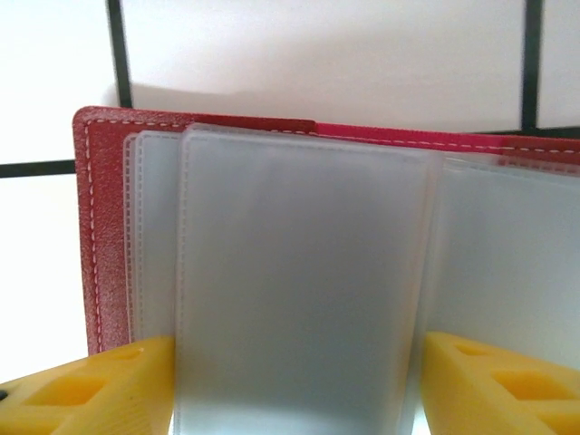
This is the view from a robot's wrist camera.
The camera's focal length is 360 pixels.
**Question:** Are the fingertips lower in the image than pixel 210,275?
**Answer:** Yes.

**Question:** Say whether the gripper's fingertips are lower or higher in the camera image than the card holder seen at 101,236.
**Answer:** In the camera image, the gripper's fingertips appear lower than the card holder seen at 101,236.

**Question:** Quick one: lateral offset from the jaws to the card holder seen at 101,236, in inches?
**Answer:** 2.0 inches left to line up with the card holder seen at 101,236.

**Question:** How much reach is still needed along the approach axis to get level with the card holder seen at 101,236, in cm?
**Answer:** 1.4 centimetres from the fingertips.

